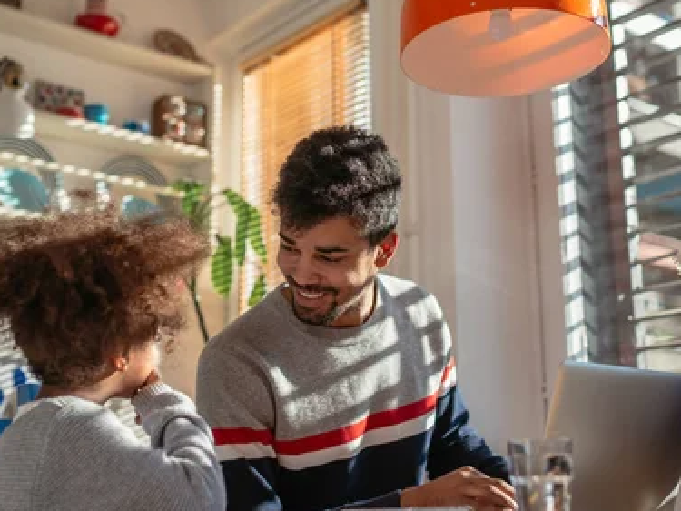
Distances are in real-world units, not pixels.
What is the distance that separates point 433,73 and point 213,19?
99.2 inches

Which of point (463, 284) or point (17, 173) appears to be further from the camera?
point (17, 173)

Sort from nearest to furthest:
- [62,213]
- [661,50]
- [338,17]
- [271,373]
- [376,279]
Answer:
[62,213] < [271,373] < [376,279] < [661,50] < [338,17]

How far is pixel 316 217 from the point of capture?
174 centimetres

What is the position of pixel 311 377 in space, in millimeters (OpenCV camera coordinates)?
(-51, 211, 1733)

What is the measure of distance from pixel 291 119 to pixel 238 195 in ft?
1.22

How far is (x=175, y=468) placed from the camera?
3.35ft

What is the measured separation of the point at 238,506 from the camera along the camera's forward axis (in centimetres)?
149

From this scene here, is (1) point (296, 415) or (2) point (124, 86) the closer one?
(1) point (296, 415)

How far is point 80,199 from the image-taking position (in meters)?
1.33

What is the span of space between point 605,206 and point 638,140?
0.18m

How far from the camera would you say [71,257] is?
114 cm

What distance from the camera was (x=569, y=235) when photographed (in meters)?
2.64

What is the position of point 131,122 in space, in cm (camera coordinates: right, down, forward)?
(-79, -50, 376)

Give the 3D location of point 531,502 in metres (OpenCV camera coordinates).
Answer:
(0.19, 0.24, 0.99)

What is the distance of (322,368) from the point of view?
5.76 ft

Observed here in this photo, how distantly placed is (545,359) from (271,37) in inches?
71.3

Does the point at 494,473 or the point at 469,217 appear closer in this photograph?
the point at 494,473

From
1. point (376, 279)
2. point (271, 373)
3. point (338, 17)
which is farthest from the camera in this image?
point (338, 17)

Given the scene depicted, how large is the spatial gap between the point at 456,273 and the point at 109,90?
6.11ft

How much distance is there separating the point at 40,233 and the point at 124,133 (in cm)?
255

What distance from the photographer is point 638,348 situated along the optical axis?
2.43 meters

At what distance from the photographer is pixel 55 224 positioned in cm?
122
